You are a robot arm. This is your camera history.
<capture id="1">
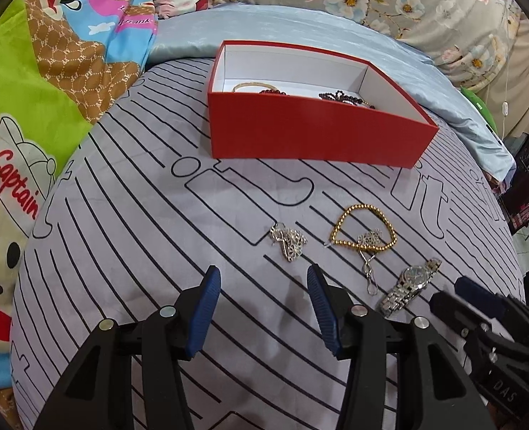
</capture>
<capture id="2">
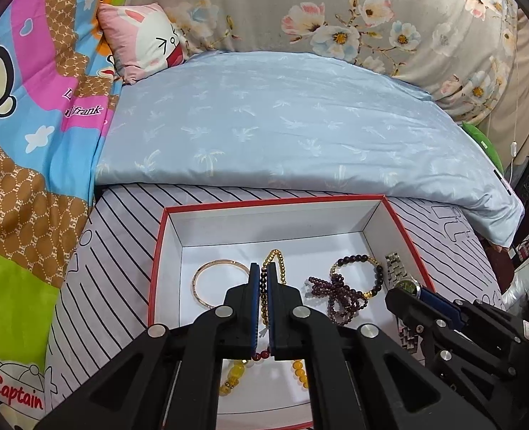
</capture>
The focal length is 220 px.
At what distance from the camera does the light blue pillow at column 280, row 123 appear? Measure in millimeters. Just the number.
356

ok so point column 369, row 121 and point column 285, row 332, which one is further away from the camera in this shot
point column 369, row 121

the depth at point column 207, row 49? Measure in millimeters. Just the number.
740

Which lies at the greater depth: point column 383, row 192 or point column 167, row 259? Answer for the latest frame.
point column 383, row 192

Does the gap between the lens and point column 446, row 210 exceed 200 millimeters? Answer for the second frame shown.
Yes.

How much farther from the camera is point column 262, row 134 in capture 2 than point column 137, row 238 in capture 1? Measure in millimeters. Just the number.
187

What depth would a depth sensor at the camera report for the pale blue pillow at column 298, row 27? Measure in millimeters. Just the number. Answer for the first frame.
464

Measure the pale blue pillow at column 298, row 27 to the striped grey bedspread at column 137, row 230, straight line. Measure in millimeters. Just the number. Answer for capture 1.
677

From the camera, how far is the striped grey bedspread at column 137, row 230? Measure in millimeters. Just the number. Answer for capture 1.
141

